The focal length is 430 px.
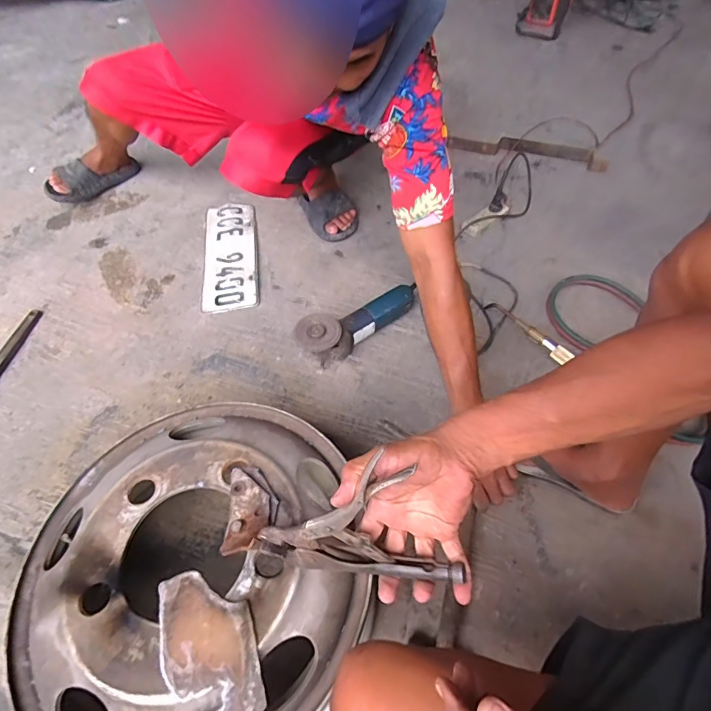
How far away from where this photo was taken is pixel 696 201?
4.098 ft

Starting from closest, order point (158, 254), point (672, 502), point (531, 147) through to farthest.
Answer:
point (672, 502)
point (158, 254)
point (531, 147)

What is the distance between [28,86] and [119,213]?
1.22 m

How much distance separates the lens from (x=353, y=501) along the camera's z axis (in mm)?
386

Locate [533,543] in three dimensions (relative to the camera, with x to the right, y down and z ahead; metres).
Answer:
(0.290, 0.307, 0.705)

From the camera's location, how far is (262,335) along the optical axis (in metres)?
0.98

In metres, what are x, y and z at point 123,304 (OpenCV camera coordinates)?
(-0.572, -0.127, 1.061)

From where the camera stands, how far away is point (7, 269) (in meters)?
1.17

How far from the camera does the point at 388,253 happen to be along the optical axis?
110.3cm

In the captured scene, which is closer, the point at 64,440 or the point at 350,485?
the point at 350,485

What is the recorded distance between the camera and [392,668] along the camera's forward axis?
0.37m

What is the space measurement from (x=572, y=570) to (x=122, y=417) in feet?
2.84

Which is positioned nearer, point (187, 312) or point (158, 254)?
point (187, 312)

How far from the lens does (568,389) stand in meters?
0.37

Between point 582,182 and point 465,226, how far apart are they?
1.491 ft

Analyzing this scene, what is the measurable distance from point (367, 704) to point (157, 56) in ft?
3.79

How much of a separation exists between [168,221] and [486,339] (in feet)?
3.12

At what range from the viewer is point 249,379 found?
2.985ft

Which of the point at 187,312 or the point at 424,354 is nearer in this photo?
the point at 424,354

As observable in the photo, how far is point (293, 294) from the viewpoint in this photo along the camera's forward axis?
1.05m

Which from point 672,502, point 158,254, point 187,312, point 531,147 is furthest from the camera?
point 531,147

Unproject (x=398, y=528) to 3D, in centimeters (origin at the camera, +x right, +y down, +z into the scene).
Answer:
(4.3, 17.2, 43.0)

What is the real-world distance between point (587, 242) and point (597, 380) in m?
0.93
